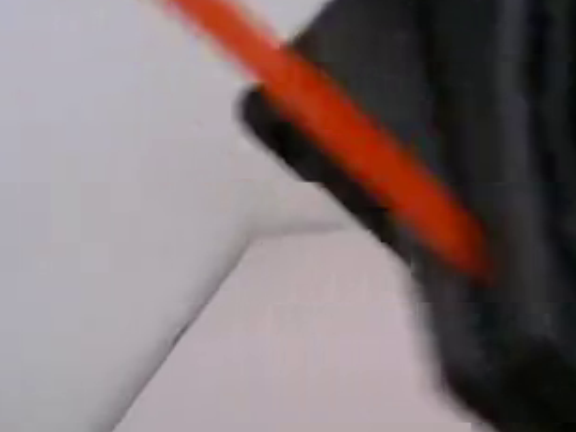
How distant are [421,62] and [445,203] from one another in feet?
0.08

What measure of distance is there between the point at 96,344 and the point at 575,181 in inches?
25.81

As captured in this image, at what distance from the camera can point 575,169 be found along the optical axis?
6.8 cm

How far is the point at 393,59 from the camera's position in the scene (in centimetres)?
9.2

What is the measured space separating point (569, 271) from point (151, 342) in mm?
730

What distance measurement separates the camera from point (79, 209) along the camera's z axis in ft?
2.25

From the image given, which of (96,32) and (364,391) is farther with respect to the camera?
(96,32)

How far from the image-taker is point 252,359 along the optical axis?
71.3 centimetres

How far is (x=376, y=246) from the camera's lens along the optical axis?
2.942 ft

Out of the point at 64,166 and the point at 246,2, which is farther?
the point at 246,2

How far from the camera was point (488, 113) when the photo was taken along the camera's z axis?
0.07 metres

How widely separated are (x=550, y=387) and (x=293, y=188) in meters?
0.92

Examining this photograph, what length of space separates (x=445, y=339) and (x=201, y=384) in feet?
2.15

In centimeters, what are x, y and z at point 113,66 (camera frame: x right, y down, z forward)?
(-16.6, -14.5, 76.7)

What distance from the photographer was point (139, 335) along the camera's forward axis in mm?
747

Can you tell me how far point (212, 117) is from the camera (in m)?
0.95

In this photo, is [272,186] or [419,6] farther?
[272,186]

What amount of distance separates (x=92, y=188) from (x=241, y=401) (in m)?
0.23

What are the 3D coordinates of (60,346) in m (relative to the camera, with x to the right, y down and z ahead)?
(-0.183, 0.108, 0.640)

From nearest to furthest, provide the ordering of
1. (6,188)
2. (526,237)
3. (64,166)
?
(526,237) → (6,188) → (64,166)

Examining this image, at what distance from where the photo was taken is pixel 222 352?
739 millimetres

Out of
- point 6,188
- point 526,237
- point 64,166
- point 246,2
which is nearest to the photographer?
point 526,237

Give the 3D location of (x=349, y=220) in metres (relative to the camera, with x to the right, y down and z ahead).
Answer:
(0.083, 0.006, 0.972)
